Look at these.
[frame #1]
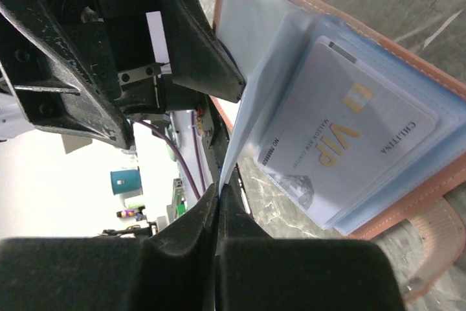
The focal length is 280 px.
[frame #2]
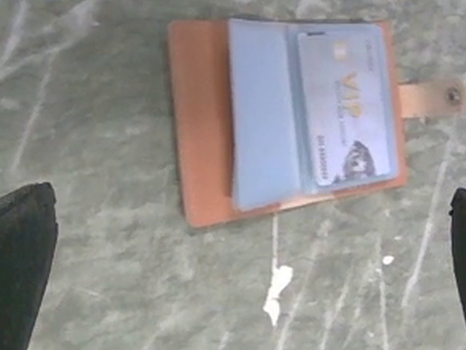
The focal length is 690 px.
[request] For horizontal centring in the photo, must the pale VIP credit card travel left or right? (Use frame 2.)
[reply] Left
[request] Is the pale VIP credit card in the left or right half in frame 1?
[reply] Right
